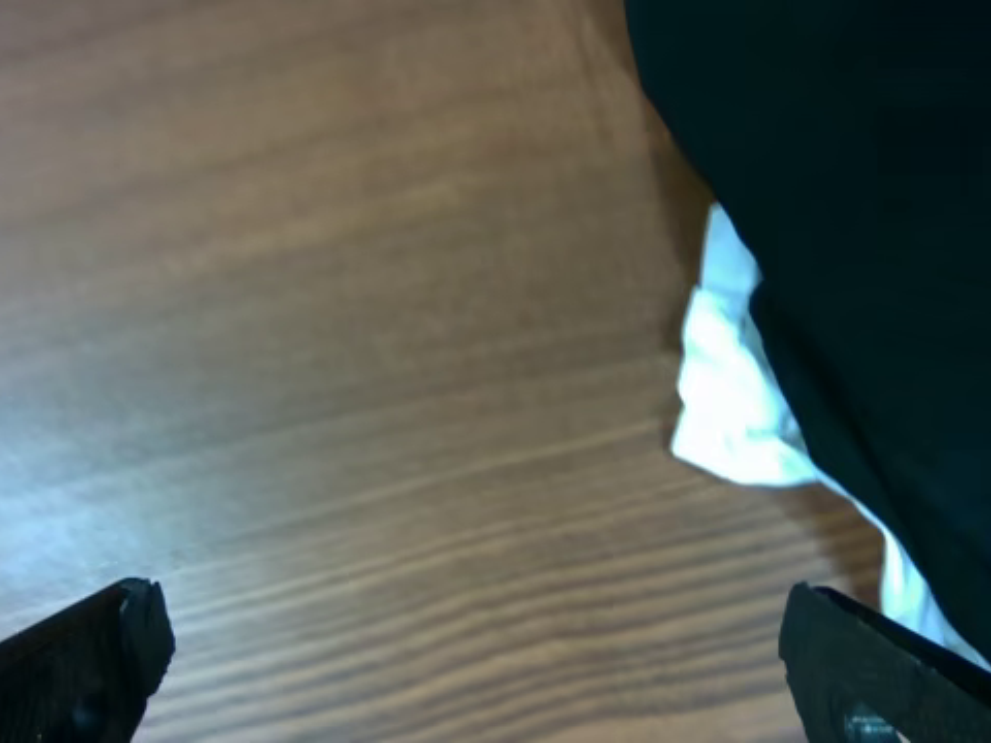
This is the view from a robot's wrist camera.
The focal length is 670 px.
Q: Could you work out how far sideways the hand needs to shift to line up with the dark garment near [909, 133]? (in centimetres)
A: 18.2 centimetres right.
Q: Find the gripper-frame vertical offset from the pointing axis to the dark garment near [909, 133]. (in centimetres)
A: 4.6 centimetres up.
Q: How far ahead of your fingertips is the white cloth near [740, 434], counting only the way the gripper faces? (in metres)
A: 0.152 metres.
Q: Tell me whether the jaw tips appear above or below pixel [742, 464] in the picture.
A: Below.
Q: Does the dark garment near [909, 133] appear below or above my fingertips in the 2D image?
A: Above.
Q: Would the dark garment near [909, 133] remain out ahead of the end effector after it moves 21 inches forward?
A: No.
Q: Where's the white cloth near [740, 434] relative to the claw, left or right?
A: Right.
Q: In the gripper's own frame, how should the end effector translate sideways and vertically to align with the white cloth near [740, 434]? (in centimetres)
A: 10.1 centimetres right; 5.8 centimetres down.
